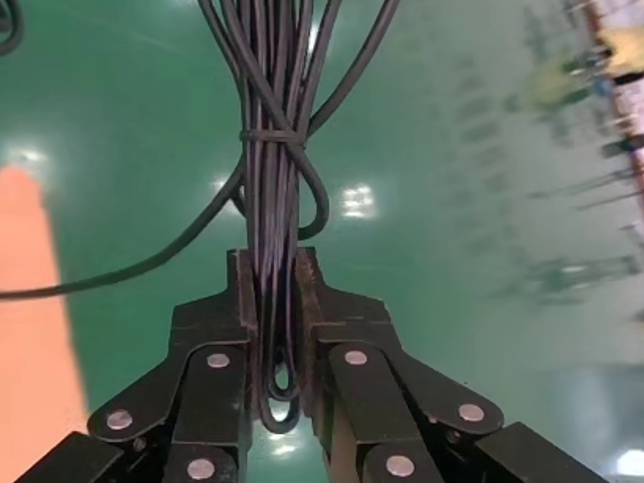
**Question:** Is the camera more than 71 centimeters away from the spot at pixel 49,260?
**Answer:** nope

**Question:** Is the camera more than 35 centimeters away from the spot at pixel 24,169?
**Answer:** yep

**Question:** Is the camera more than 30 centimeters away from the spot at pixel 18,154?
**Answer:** yep

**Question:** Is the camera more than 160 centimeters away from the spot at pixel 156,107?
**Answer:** nope

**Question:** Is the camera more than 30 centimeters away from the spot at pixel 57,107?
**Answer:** yep

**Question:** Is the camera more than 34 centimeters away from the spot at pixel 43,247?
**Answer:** yep

